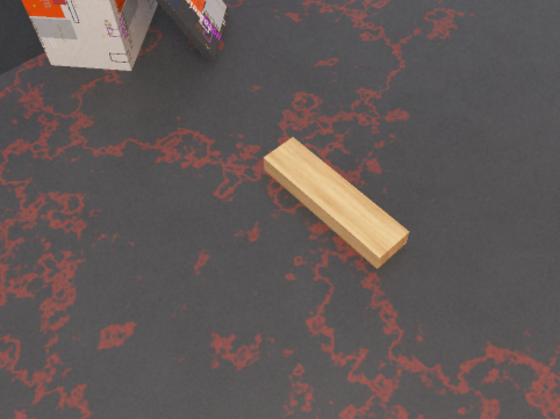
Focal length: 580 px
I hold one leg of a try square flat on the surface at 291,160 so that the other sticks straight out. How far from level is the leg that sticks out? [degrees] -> 90 deg.
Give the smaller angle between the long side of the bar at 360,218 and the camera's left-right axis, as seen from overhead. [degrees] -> 48 deg.
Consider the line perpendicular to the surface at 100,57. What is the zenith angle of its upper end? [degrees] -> 90 deg.
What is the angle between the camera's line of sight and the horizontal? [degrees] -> 56 deg.
